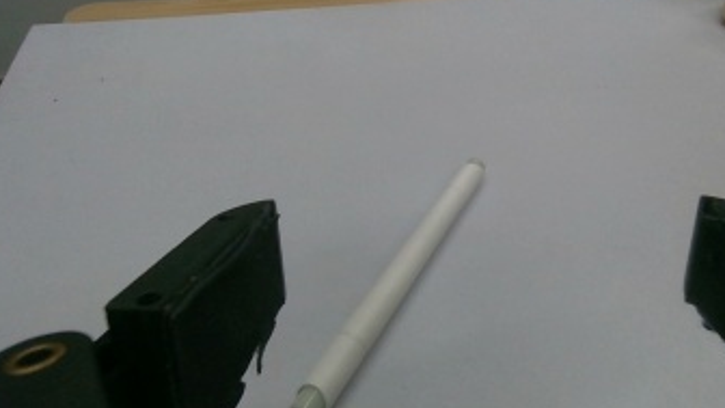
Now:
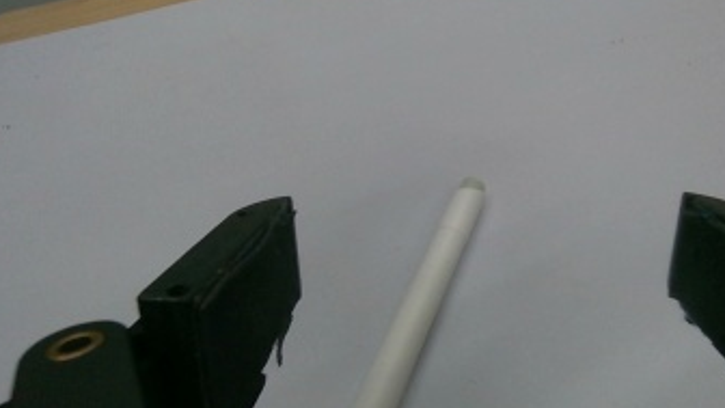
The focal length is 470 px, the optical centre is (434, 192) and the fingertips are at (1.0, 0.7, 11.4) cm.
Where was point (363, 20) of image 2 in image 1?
[396, 45]
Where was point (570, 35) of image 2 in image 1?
[566, 76]
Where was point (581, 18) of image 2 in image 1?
[576, 65]
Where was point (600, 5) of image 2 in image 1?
[593, 59]
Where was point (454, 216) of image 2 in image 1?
[460, 179]
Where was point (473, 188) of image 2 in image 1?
[476, 165]
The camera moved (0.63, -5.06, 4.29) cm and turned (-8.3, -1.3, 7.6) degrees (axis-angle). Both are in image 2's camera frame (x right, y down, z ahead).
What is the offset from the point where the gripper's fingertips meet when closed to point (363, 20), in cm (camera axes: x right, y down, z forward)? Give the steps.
Same point in image 1: (396, 45)
Lens distortion: small
Without the rotation = (396, 45) rotated by (8.3, 1.3, -7.6) degrees = (380, -27)
Shift in y = -27 - 20 = -47 px
Pixels from centre = -27 - 192 = -219 px
Depth = (focal length · move down - pixels from centre · move ahead) / shift = (470 · (-5.06) - (-219) · 4.29) / (-47) = (-2378.2 - (-939.51)) / (-47) = -1438.69 / (-47) = 30.6 cm
Right of the camera = (x - centre x) · depth / focal length = (363 - 434) · 30.6 / 470 = -4.6 cm
Down from the camera = (y - centre y) · depth / focal length = (20 - 192) · 30.6 / 470 = -11.2 cm
Offset = (right, down, depth) - fingertips = (-4.6, -11.2, 30.6) - (1.0, 0.7, 11.4) = (-5.6, -11.9, 19.2) cm
Would the fingertips close on that exact spot? no
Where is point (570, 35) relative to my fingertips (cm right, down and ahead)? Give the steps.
Same point in image 1: (566, 76)
Lens distortion: small
Without the rotation = (566, 76) rotated by (8.3, 1.3, -7.6) degrees = (562, -19)
Shift in y = -19 - 35 = -54 px
Pixels from centre = -19 - 192 = -211 px
Depth = (focal length · move down - pixels from centre · move ahead) / shift = (470 · (-5.06) - (-211) · 4.29) / (-54) = (-2378.2 - (-905.19)) / (-54) = -1473.01 / (-54) = 27.3 cm
Right of the camera = (x - centre x) · depth / focal length = (570 - 434) · 27.3 / 470 = 7.9 cm
Down from the camera = (y - centre y) · depth / focal length = (35 - 192) · 27.3 / 470 = -9.1 cm
Offset = (right, down, depth) - fingertips = (7.9, -9.1, 27.3) - (1.0, 0.7, 11.4) = (6.9, -9.8, 15.9) cm
Would the fingertips close on that exact spot? no
